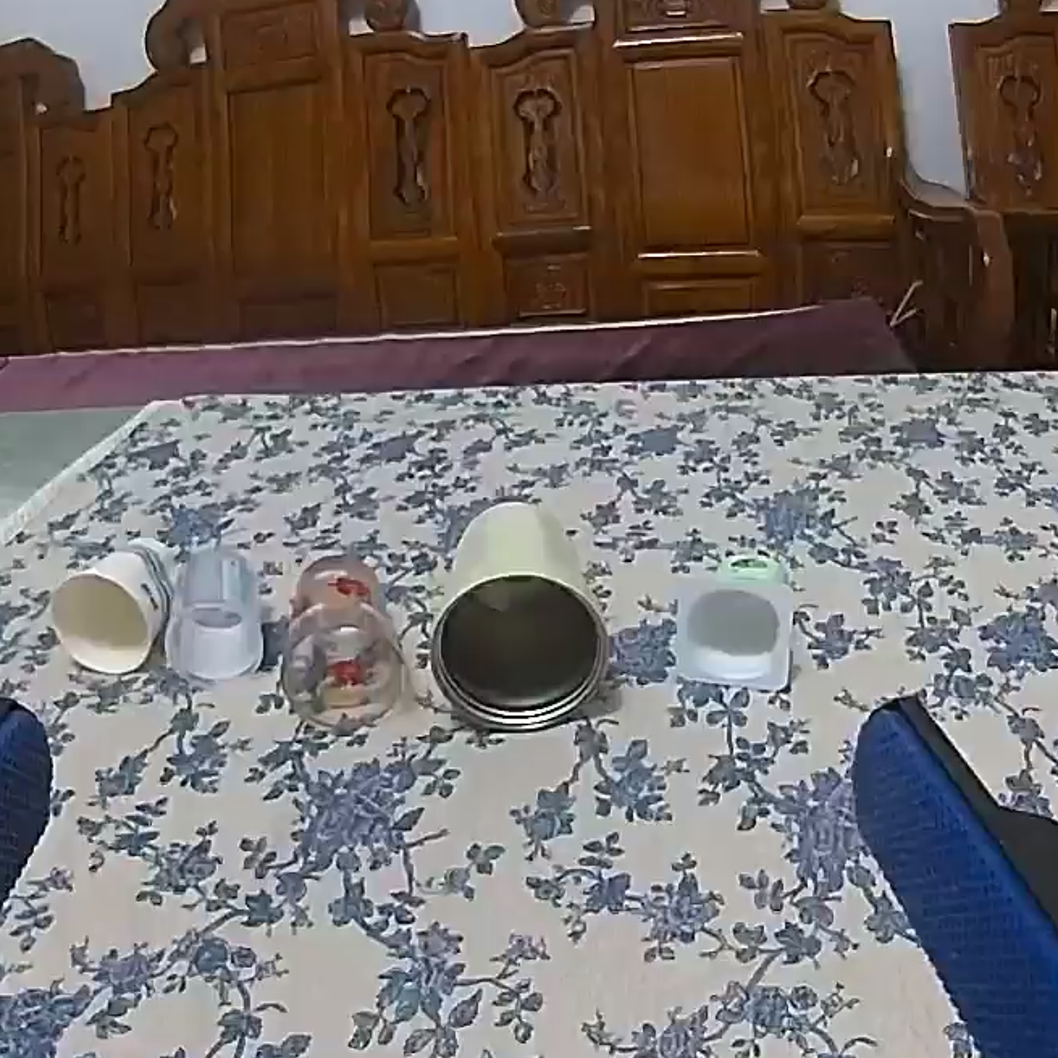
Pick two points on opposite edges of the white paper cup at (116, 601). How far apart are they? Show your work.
Actual size ~ 6.7 cm
Edges: (98, 564), (146, 660)
Size in the image = sqrt((146 - 98)**2 + (660 - 564)**2) = 107 px
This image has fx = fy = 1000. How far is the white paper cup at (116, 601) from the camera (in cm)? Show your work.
Depth = focal length * actual size / size in the image = 1000 * 6.7 / 107 = 62.6 cm
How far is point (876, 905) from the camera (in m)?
0.359
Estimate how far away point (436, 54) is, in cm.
160.8
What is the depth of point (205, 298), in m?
1.785
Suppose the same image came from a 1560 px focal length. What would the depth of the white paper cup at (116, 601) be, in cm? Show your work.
Depth = focal length * actual size / size in the image = 1560 * 6.7 / 107 = 97.7 cm
